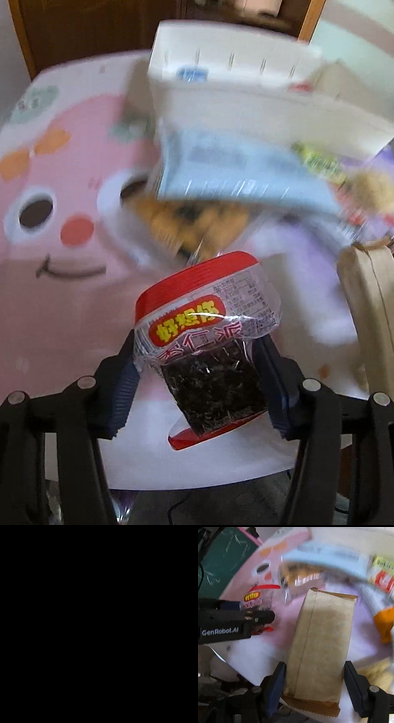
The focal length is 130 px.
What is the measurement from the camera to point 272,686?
0.264 feet

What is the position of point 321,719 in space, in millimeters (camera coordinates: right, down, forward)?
(30, 132, 142)

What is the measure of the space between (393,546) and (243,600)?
28.8 centimetres

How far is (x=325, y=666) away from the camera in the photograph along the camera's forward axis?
0.349 ft

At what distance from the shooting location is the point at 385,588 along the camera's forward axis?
0.154 m

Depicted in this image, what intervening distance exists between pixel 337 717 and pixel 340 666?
9.6cm

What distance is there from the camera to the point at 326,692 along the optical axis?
0.098 metres

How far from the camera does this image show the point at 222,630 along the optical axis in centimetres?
9.1

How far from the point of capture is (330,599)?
0.130 metres

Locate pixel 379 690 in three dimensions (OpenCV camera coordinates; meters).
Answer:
(0.053, 0.043, 0.063)

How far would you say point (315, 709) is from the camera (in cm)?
9.7

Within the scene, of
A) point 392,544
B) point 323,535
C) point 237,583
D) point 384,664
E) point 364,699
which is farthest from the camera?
point 237,583

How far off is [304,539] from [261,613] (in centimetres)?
32.5

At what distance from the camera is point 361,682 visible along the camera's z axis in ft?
0.253

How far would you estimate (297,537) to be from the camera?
14.39 inches

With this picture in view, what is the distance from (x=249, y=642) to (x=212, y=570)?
511mm

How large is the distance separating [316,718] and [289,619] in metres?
0.167

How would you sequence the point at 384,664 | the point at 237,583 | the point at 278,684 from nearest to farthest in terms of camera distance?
the point at 278,684 → the point at 384,664 → the point at 237,583

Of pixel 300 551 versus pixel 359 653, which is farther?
pixel 300 551

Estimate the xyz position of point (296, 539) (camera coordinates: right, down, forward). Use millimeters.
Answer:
(-9, -284, 362)

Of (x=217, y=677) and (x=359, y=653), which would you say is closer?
(x=359, y=653)

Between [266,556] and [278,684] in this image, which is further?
[266,556]

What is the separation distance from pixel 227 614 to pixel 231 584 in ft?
1.080
